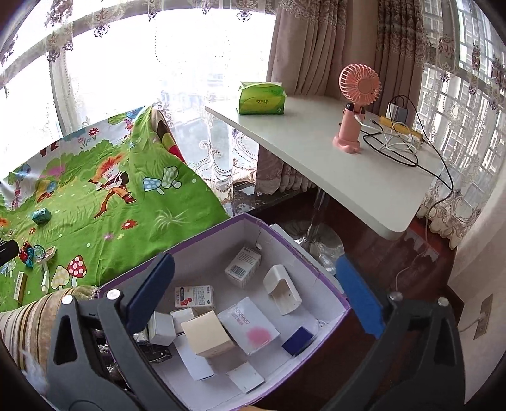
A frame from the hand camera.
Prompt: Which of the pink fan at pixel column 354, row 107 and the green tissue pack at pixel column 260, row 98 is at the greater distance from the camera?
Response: green tissue pack

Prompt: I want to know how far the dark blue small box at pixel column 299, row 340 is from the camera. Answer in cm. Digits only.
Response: 25.1

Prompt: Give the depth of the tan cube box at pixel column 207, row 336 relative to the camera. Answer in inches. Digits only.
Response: 7.7

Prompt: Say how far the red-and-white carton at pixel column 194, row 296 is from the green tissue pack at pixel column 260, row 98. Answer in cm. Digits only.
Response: 50.0

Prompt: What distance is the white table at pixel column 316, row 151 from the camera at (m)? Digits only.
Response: 0.355

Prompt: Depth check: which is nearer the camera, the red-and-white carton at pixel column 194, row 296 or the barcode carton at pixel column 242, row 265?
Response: red-and-white carton

